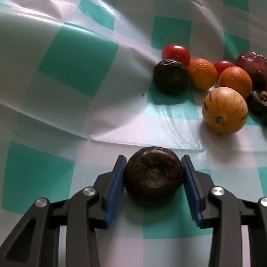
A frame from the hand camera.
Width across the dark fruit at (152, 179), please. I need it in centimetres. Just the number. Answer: 4.0
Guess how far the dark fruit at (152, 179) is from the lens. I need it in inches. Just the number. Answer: 3.9
